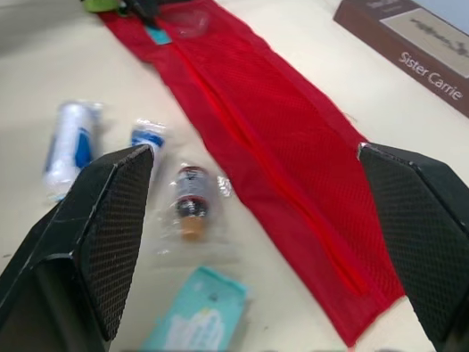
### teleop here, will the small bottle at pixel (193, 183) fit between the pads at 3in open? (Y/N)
Y

